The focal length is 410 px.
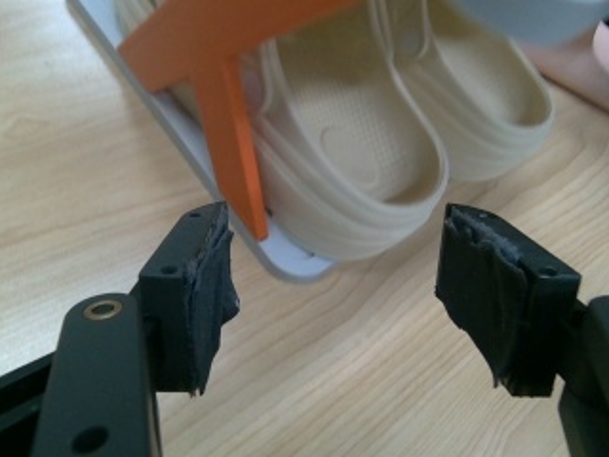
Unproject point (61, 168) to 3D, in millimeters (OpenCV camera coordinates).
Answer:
(-125, -31, 209)

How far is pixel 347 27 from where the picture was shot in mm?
228

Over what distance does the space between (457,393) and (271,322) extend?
0.108 m

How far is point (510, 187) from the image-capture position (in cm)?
31.1

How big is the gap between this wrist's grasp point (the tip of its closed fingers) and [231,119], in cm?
9.0

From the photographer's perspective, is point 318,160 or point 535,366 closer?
point 535,366

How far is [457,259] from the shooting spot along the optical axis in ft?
0.320

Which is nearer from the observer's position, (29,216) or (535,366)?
(535,366)

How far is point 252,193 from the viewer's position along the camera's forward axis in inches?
7.73

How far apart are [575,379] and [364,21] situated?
0.667 ft

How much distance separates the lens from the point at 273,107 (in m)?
0.187

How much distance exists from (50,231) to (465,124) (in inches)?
8.96

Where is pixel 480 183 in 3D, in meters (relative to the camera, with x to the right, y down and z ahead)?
(0.128, -0.033, 0.303)

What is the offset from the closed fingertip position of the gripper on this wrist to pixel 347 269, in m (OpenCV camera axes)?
(0.017, 0.021, 0.124)

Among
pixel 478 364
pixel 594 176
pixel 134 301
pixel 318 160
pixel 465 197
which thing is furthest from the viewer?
pixel 594 176

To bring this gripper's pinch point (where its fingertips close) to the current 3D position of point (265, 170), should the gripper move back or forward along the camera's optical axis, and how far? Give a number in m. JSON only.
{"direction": "forward", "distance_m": 0.090}

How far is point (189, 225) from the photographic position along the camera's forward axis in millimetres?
93

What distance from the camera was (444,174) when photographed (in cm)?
20.5

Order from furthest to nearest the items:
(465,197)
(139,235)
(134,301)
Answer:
(465,197) → (139,235) → (134,301)

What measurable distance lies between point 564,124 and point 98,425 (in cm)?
42.9

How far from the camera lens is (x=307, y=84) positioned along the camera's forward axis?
9.20 inches

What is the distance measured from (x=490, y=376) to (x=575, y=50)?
313mm

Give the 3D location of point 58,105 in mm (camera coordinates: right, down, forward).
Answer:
(-137, -68, 225)

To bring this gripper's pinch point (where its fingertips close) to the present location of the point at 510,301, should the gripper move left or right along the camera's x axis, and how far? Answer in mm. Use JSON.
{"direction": "right", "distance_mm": 31}

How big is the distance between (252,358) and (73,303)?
85mm

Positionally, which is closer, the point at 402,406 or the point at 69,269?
the point at 69,269

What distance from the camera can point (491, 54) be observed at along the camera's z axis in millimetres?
276
